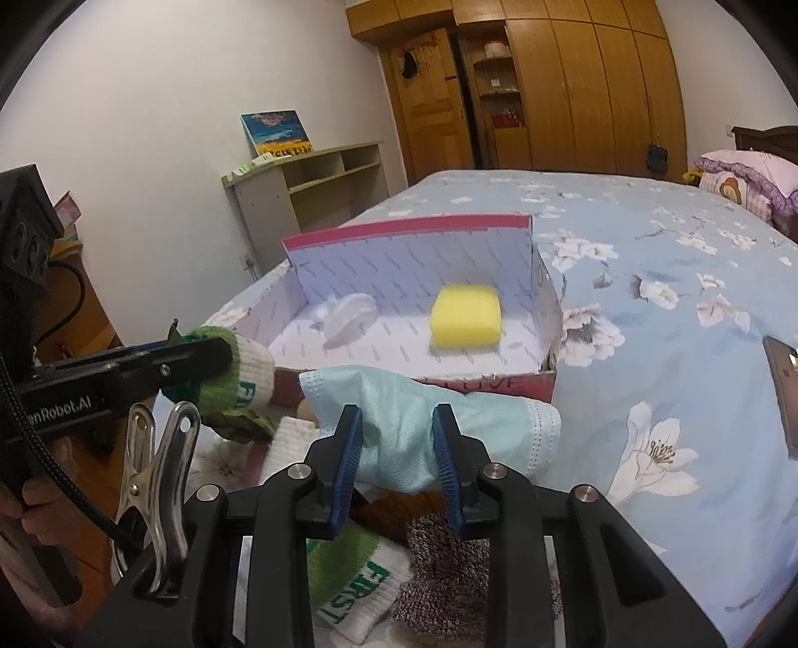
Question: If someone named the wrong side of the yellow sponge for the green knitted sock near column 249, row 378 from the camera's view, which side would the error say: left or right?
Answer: right

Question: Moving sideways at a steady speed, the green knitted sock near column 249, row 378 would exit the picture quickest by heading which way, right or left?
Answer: left

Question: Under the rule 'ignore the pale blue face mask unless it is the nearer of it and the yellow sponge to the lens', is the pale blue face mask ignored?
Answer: no

